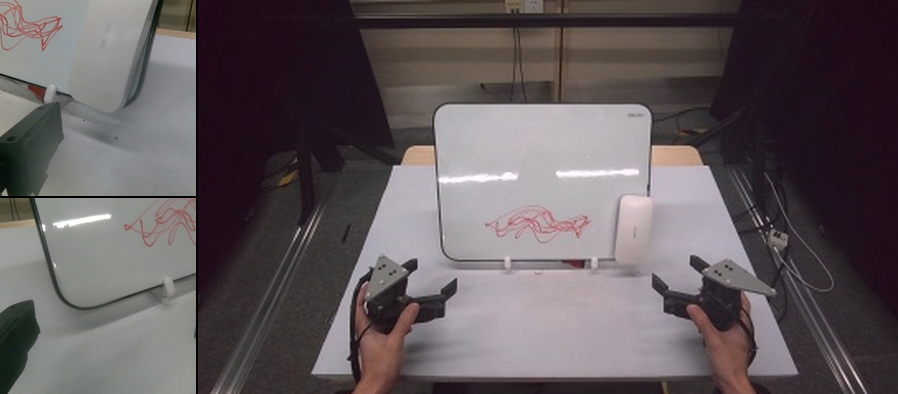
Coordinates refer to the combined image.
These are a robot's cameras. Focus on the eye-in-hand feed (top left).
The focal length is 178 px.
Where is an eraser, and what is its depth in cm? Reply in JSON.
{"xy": [112, 52], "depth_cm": 15.4}
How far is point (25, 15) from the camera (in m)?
0.233
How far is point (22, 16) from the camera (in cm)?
23.5
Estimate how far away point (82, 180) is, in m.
0.151
